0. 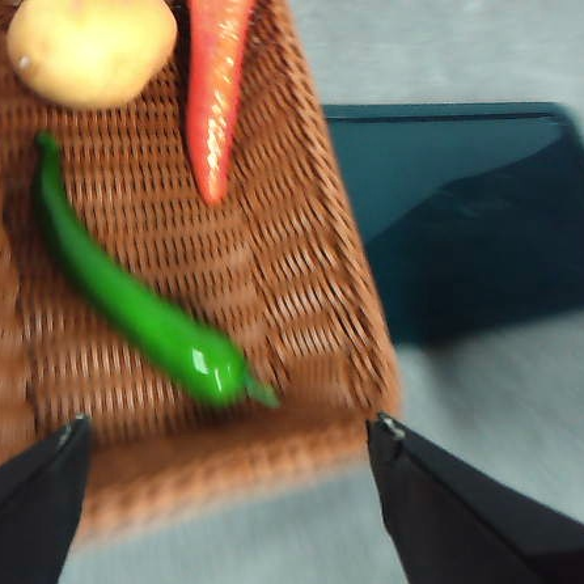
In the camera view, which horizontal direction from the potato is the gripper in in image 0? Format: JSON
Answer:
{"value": "right"}
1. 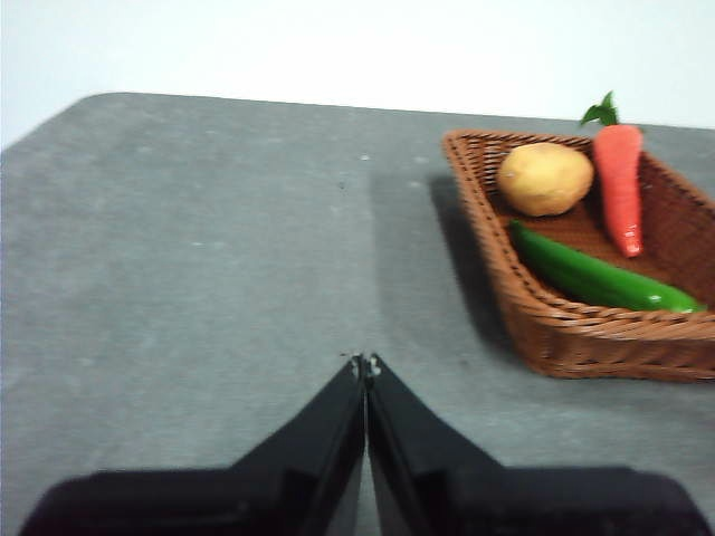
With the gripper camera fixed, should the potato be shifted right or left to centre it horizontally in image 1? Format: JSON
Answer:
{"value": "left"}
